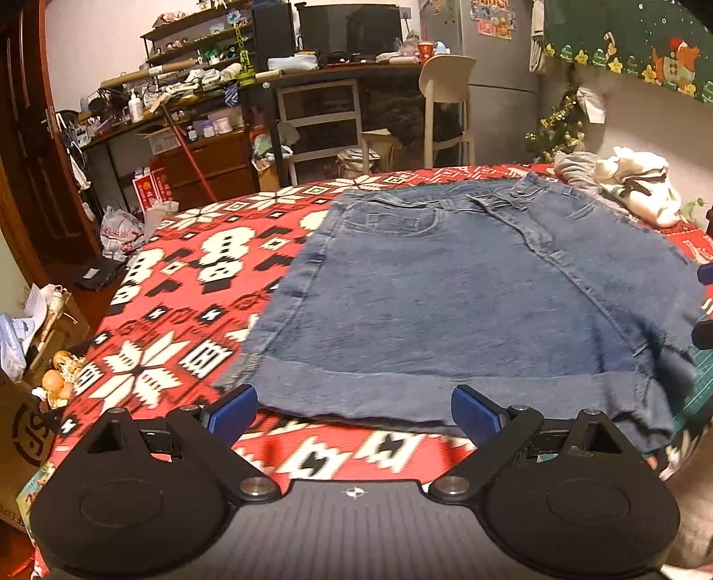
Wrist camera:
Input: Tell me the distance from the camera to the spot at pixel (153, 372).
Output: 22.6 centimeters
Input: Please determine how far apart the spot at pixel (439, 391) and the spot at pixel (413, 373) are.
Output: 2.1 centimeters
Input: In terms of distance to the camera, which is greater: the spot at pixel (277, 311) or the spot at pixel (413, 373)?
Output: the spot at pixel (277, 311)
Input: How far away from the viewer does the spot at pixel (439, 391) sit?
Output: 18.5 centimeters
Input: depth from camera for the spot at pixel (624, 379)
Output: 15.8 centimeters
Input: For this image, determine the depth of the spot at pixel (268, 291).
Output: 29.5 centimeters
